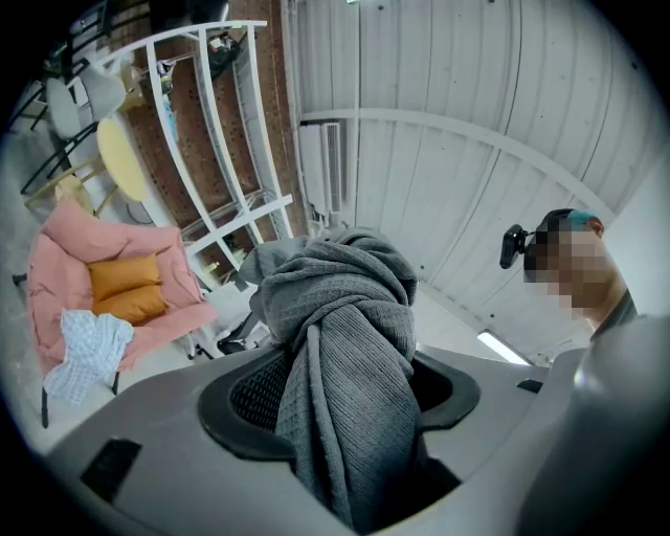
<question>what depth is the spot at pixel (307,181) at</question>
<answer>251.4 cm</answer>
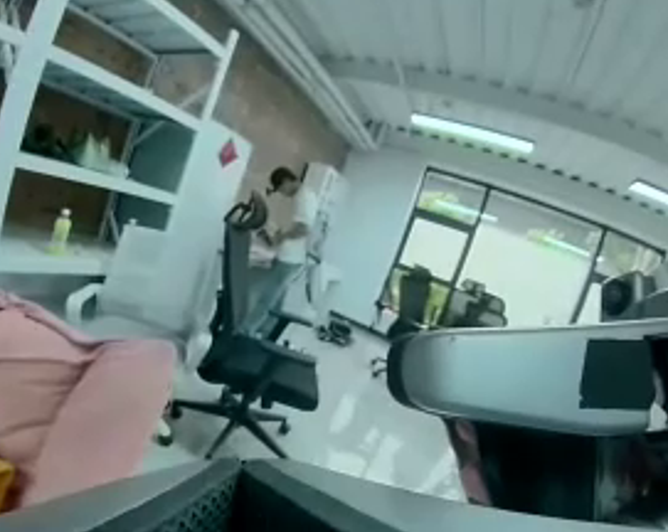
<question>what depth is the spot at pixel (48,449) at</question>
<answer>36.8 cm</answer>
